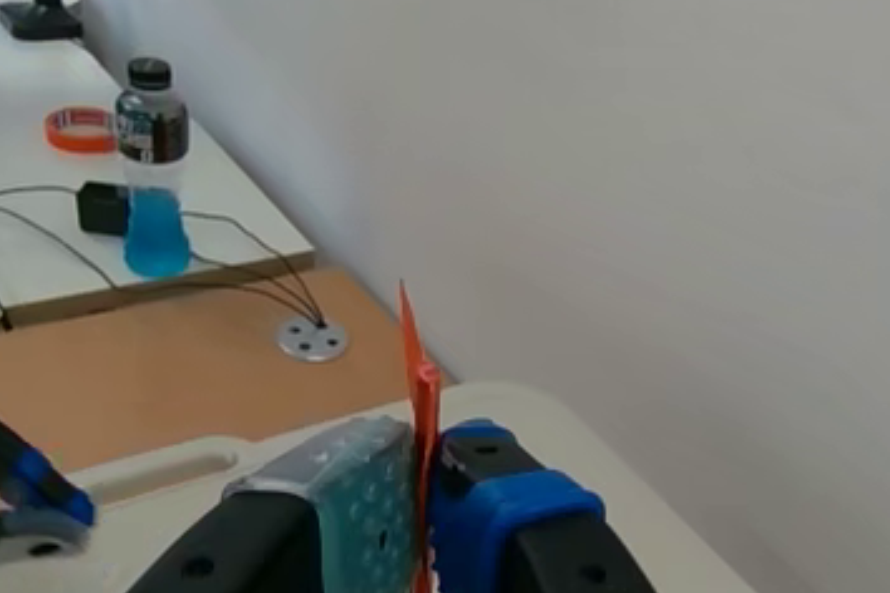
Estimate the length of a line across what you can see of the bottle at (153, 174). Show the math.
True size ≈ 22.7 cm
Endpoints: (153, 59), (153, 275)
Size in the image = 275 - 59 = 216 px
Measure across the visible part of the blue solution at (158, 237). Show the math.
True size ≈ 9.2 cm
Endpoints: (158, 189), (158, 277)
Size in the image = 277 - 189 = 88 px
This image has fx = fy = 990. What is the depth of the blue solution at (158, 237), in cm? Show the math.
Depth = focal length * true size / size in the image = 990 * 9.2 / 88 = 103.5 cm
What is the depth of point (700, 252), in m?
0.720
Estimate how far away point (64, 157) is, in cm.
118.8
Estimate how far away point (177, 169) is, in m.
1.000
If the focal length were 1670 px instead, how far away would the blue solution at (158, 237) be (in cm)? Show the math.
Depth = focal length * true size / size in the image = 1670 * 9.2 / 88 = 174.6 cm
